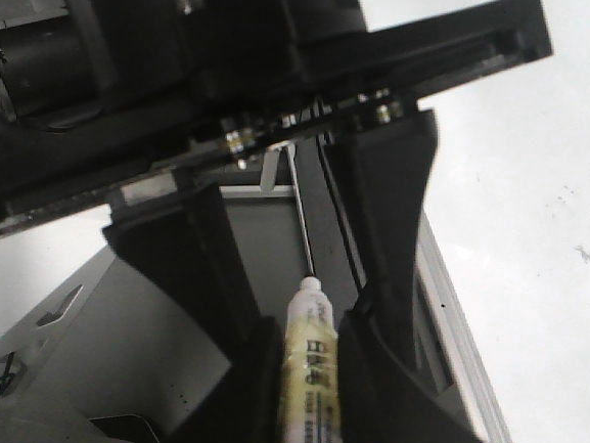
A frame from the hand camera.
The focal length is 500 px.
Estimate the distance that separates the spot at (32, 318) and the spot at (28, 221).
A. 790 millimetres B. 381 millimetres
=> B
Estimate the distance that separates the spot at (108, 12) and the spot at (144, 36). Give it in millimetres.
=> 9 millimetres
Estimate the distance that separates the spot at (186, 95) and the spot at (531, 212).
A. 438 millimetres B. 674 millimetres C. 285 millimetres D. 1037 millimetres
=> C
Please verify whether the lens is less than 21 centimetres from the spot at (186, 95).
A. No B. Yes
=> B
